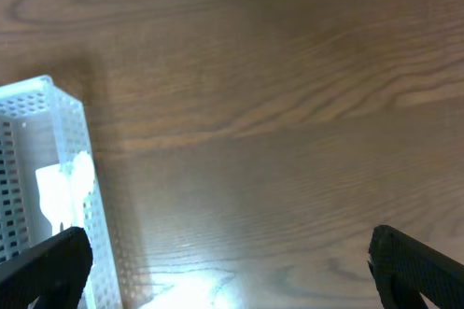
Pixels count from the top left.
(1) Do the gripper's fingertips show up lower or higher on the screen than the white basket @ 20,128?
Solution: Lower.
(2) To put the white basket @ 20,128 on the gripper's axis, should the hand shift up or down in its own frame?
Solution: Down.
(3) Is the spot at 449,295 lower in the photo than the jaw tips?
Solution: Yes.
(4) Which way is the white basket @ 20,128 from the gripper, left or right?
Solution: Left.
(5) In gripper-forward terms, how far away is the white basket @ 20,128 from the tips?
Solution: 32 cm.
